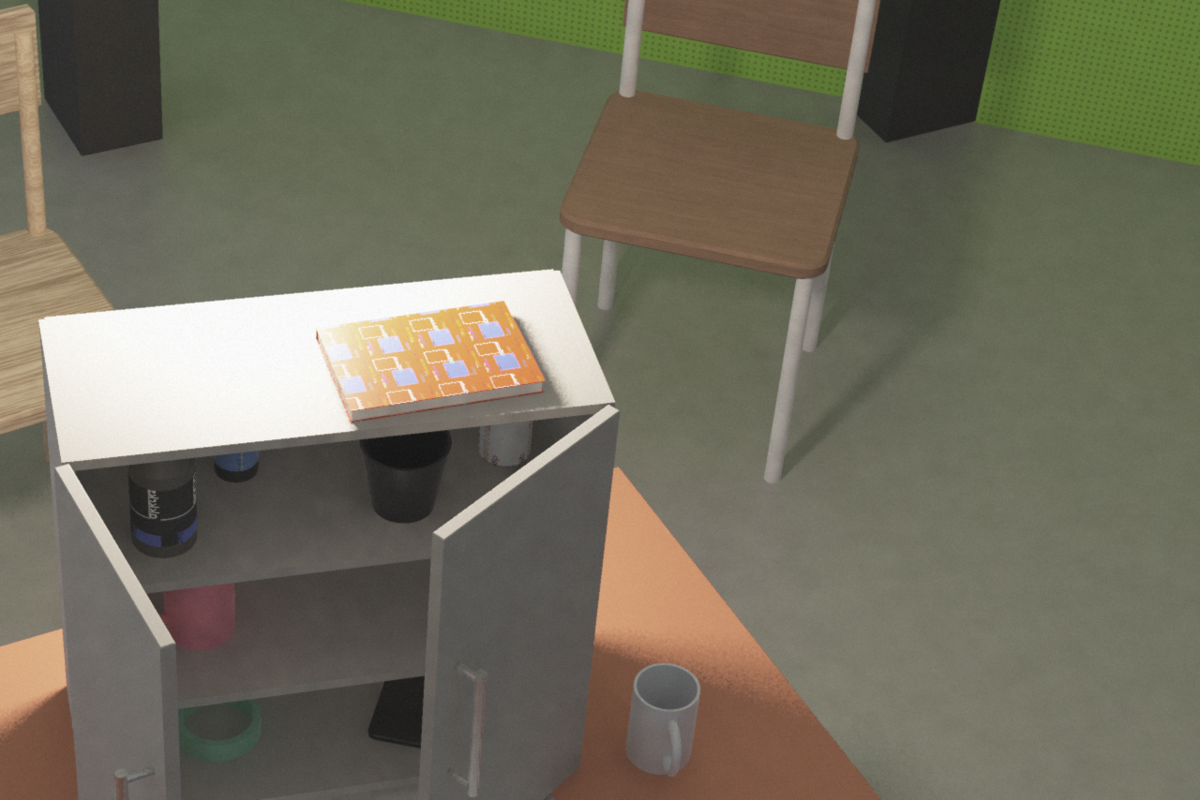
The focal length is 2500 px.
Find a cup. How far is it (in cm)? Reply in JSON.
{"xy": [405, 473], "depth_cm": 241.9}
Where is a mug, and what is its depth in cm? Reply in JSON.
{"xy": [662, 718], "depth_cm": 265.1}
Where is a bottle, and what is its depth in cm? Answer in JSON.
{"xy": [163, 507], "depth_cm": 237.0}
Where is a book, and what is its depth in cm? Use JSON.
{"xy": [428, 361], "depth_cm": 239.4}
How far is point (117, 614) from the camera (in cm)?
219.0
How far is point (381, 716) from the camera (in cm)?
271.0
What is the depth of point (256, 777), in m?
2.64
